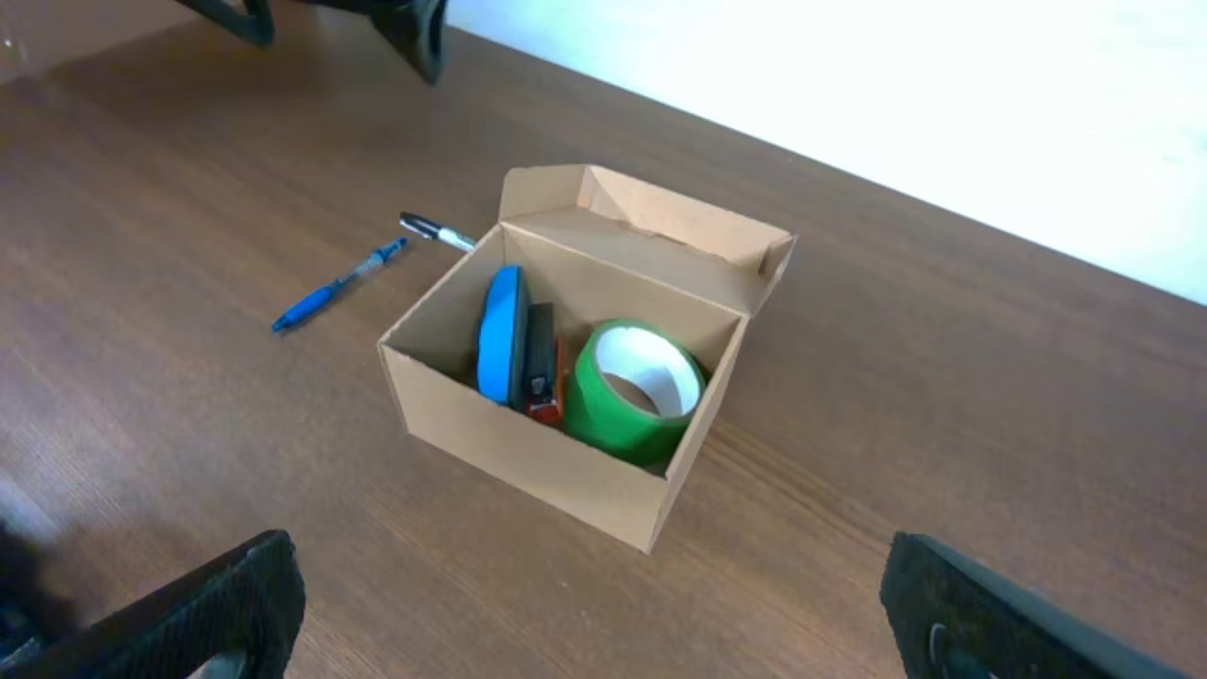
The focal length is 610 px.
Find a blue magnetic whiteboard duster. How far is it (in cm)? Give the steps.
Pixel: (504, 319)
Endpoints: (480, 337), (526, 338)
Span in the image = √((526 − 480)² + (338 − 337)²) = 46 px
Physical span ≈ 3.0 cm
Distance from the camera = focal length × physical span / span in the image = 610 × 3.0 / 46 = 39.8 cm
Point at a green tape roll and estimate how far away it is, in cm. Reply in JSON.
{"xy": [630, 355], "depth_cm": 44.0}
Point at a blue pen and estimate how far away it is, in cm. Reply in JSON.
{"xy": [312, 304], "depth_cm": 51.0}
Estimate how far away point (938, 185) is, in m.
0.65
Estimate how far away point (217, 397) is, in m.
0.46
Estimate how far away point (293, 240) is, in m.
0.57
